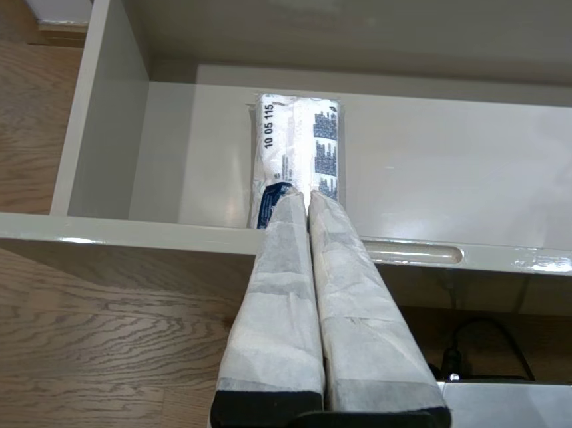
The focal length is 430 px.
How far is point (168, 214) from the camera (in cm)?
52.4
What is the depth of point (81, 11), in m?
1.007
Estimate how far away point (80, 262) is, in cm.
36.7
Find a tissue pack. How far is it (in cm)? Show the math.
Position in the image: (295, 150)
Edges: (255, 160), (338, 164)
Span in the image = √((338 - 255)² + (164 - 160)²) = 83 px
Actual span ≈ 9.8 cm
Depth = focal length × actual span / span in the image = 430 × 9.8 / 83 = 50.8 cm
